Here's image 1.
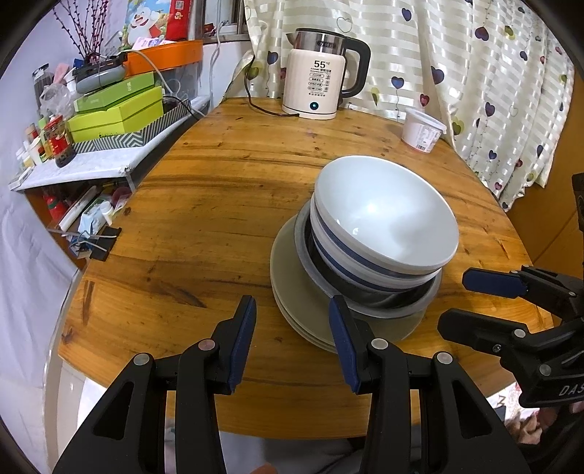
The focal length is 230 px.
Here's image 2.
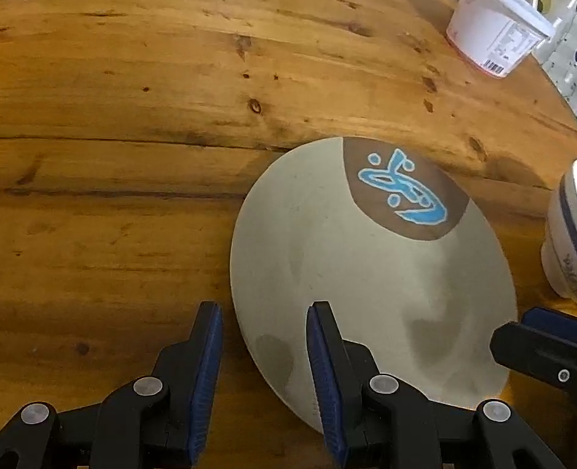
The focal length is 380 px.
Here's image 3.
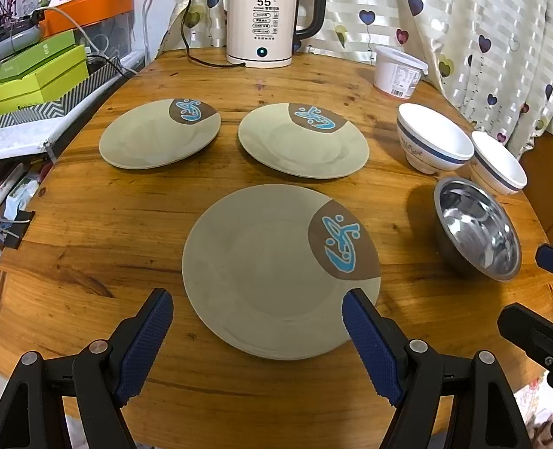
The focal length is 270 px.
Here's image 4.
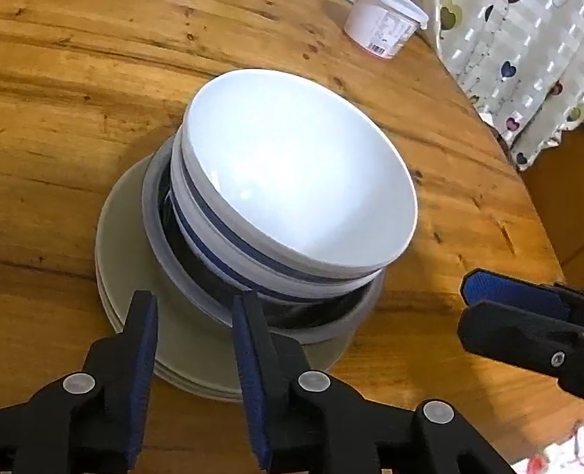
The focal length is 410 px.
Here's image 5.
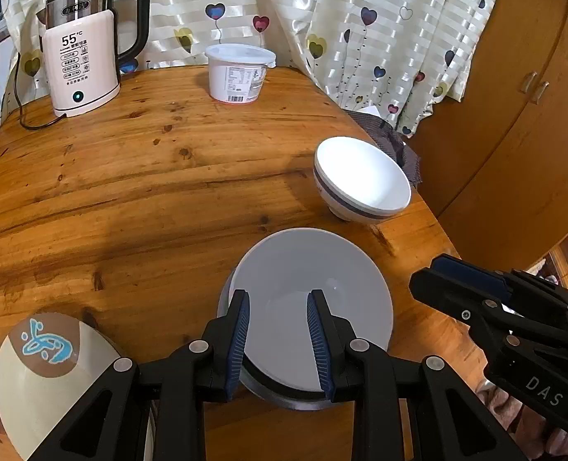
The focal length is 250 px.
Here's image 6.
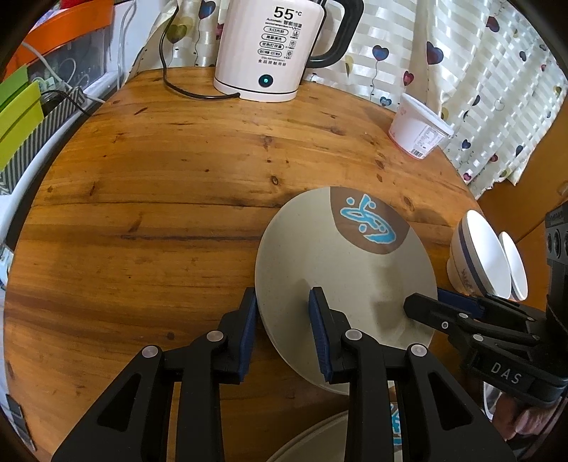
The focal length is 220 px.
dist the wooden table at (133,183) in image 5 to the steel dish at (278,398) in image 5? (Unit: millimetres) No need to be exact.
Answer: Roughly 255 mm.
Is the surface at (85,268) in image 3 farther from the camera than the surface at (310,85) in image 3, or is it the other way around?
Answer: The surface at (310,85) in image 3.
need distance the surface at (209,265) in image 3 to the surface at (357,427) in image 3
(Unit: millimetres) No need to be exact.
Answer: About 160 mm apart.
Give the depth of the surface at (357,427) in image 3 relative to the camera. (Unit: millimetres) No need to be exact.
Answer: It's roughly 133 mm from the lens.
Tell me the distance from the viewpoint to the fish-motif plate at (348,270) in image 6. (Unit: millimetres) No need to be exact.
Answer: About 155 mm.
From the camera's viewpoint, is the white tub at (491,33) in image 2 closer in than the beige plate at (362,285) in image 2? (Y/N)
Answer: N
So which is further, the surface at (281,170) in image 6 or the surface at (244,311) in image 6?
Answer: The surface at (281,170) in image 6 is farther.
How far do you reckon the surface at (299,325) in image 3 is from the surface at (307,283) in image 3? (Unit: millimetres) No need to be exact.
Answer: Somewhere around 35 mm.
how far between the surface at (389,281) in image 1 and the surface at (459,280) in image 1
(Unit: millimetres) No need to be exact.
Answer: My estimate is 195 mm.
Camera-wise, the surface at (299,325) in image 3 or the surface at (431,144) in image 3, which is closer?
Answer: Should be the surface at (299,325) in image 3.
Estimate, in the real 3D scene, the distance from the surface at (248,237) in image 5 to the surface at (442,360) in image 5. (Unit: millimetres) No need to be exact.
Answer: It comes to 203 mm.
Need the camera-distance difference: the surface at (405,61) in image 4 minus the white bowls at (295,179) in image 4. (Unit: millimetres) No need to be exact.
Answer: Depth difference is 405 mm.
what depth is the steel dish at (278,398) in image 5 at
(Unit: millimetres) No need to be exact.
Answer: Maybe 131 mm.
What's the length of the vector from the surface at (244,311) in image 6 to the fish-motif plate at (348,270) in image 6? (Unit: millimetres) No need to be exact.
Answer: 90 mm
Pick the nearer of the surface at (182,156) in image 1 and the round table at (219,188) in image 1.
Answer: Going with the round table at (219,188) in image 1.
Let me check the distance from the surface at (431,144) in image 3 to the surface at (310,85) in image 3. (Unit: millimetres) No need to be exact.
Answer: Just about 272 mm.
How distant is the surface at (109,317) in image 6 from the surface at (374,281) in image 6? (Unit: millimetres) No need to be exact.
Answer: Straight line: 193 mm.
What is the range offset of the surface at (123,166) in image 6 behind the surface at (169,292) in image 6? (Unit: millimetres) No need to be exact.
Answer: The surface at (123,166) in image 6 sits 37 mm further back.
